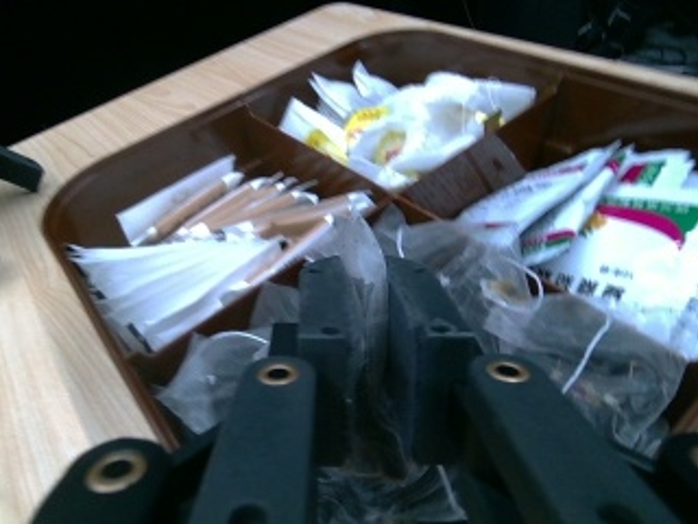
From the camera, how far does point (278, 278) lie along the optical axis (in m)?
0.180

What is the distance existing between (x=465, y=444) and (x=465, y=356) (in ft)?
0.043

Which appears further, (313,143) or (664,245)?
(313,143)

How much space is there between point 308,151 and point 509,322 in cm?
13.8

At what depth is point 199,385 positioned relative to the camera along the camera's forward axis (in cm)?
14.4

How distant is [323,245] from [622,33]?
1.927 metres

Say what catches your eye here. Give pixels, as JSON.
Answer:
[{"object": "clear tea-bag packet", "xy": [356, 256]}]

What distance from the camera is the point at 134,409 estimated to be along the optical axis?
203 millimetres

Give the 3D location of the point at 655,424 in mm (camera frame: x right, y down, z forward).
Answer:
(86, 46, 137)

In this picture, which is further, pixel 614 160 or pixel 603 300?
pixel 614 160

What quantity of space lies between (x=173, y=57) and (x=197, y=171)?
87.4cm

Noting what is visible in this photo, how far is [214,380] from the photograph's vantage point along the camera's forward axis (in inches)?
5.92

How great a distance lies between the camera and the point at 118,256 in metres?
0.198

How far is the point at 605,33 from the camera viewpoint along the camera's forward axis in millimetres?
1612

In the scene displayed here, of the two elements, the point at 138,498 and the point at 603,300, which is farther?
the point at 603,300

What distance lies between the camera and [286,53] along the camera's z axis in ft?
1.527

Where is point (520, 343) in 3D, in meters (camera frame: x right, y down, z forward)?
(0.052, 0.025, 0.148)

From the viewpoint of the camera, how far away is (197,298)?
17.5 centimetres
